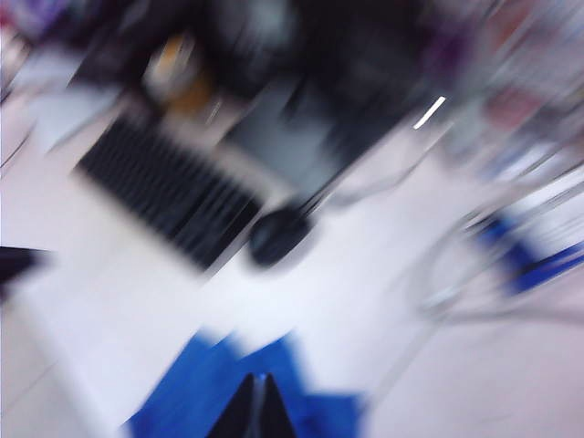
Q1. how much do we translate the arm in the plane perpendicular to the gripper's axis to target the rag located at <192, 393>
[mm]
A1. 118 left / 344 down

Q2. What is the remaining forward travel for the fingers to reach the rag located at <192, 393>? [mm] Digits only.
A2. 240

